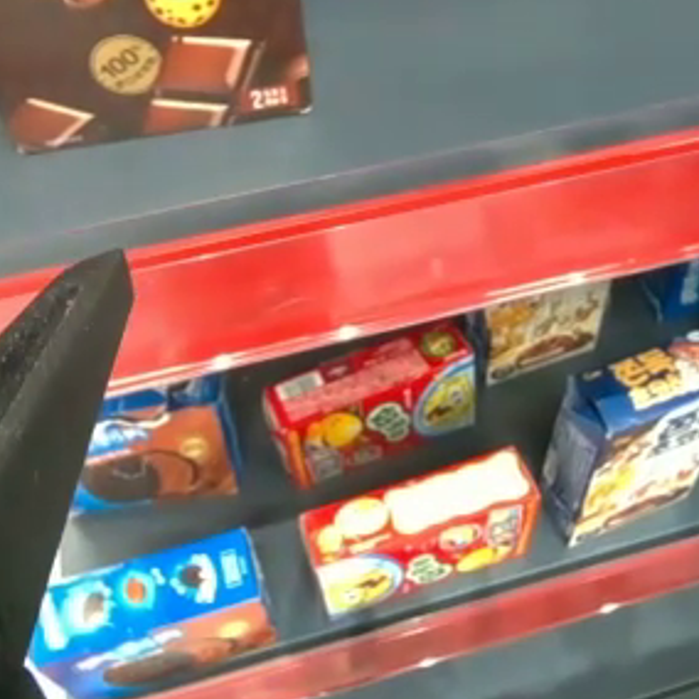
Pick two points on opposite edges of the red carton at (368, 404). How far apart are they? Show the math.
Physical size ~ 15.7 cm
Edges: (277, 440), (472, 365)
Size in the image = sqrt((472 - 277)**2 + (440 - 365)**2) = 209 px
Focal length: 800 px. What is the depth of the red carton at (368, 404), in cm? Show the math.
Distance from the camera = focal length * physical size / size in the image = 800 * 15.7 / 209 = 60.1 cm
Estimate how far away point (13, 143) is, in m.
0.26
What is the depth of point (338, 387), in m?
0.59
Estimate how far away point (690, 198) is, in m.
0.27
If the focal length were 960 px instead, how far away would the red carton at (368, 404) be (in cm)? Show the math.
Distance from the camera = focal length * physical size / size in the image = 960 * 15.7 / 209 = 72.1 cm
